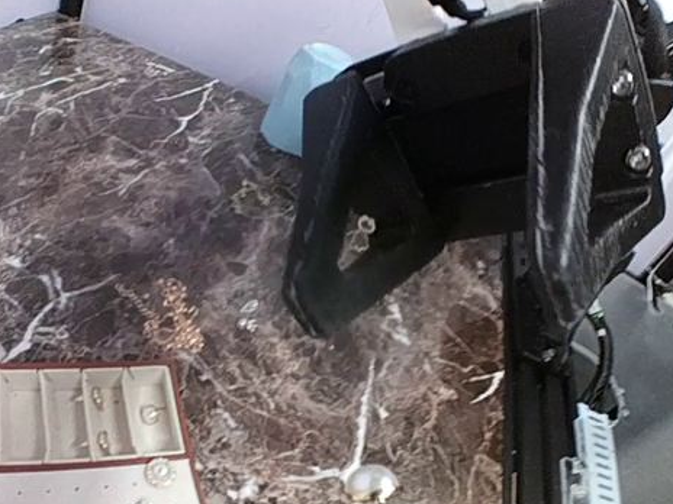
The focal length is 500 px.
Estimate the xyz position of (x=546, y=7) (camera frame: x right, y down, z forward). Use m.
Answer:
(0.052, -0.063, 0.109)

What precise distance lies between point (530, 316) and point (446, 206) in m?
0.358

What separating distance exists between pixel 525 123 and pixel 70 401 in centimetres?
24.9

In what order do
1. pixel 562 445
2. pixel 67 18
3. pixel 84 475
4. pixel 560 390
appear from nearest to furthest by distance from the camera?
pixel 84 475
pixel 562 445
pixel 560 390
pixel 67 18

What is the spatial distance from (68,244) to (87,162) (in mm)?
102

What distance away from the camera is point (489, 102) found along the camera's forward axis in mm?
140

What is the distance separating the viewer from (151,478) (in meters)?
0.213

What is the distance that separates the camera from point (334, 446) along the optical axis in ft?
0.971

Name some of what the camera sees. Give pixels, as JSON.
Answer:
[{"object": "pearl stud", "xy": [366, 484]}]

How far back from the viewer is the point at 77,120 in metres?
0.433

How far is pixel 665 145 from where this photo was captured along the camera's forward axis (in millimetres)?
361

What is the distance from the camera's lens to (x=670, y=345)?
1.880 feet

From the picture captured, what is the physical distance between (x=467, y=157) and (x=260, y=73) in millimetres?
574

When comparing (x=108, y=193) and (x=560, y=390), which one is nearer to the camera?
(x=108, y=193)

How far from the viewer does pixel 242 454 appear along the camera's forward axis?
0.270m

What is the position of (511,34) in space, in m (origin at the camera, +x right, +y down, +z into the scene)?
(0.046, -0.060, 0.121)

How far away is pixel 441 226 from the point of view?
16.7 centimetres

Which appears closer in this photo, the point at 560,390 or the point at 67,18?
the point at 560,390
